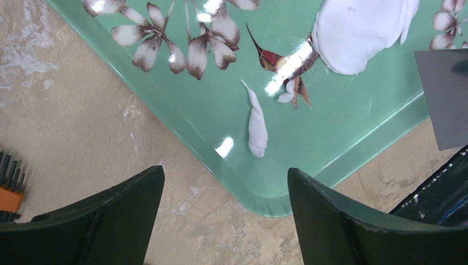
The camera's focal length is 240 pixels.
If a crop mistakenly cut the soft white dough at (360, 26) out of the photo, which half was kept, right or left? left
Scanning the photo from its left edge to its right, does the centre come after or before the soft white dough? before
